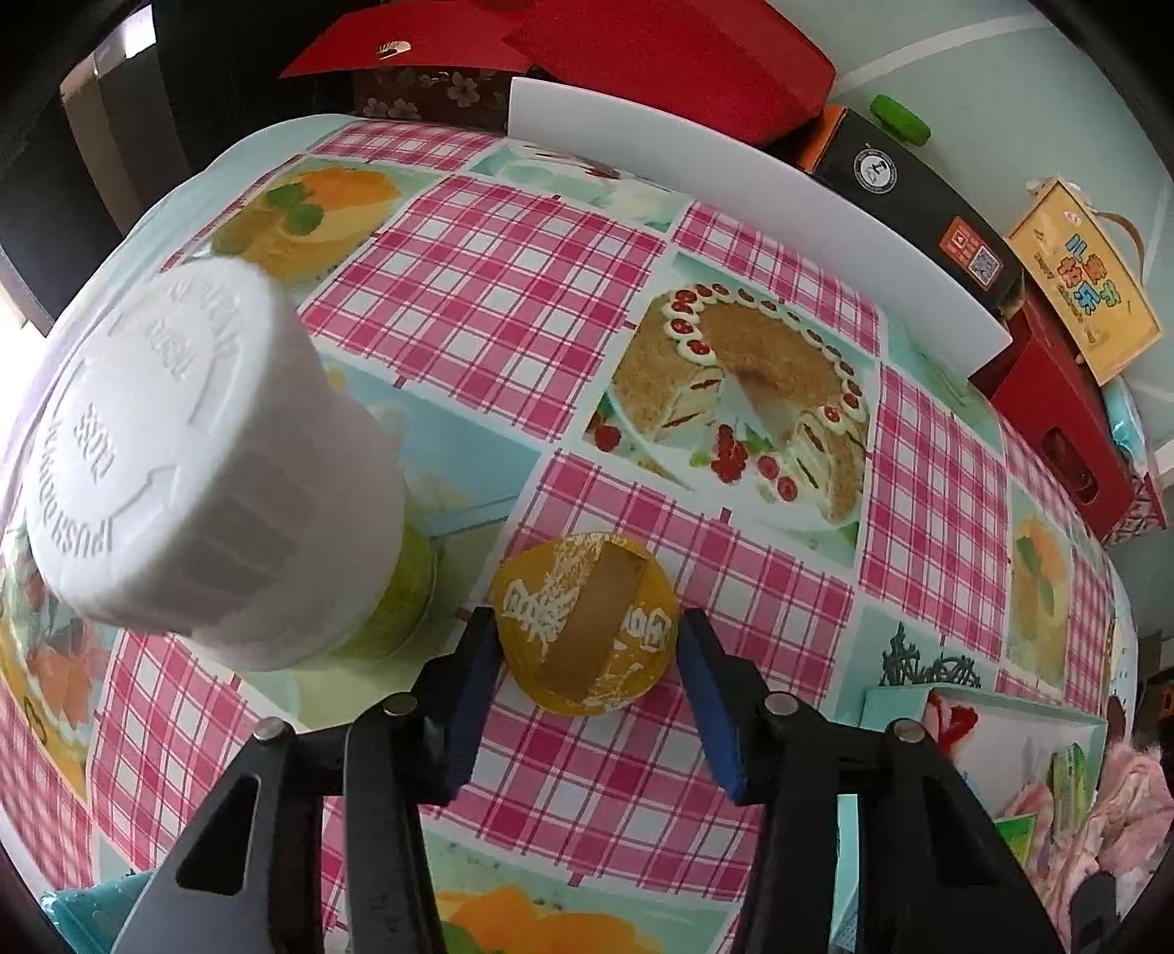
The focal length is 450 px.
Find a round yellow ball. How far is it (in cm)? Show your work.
Pixel: (584, 624)
Endpoints: (504, 648), (677, 596)
Span in pixels = sqrt((677 - 504)^2 + (648 - 596)^2) = 181 px
Physical span ≈ 4.8 cm
Depth = focal length * physical span / span in pixels = 450 * 4.8 / 181 = 11.9 cm
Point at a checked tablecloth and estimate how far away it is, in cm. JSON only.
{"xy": [514, 294], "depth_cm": 16.4}
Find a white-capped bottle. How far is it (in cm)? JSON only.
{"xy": [213, 470], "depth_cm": 3.1}
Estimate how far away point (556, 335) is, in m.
0.161
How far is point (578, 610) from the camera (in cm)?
11.3
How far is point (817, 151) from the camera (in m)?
0.183
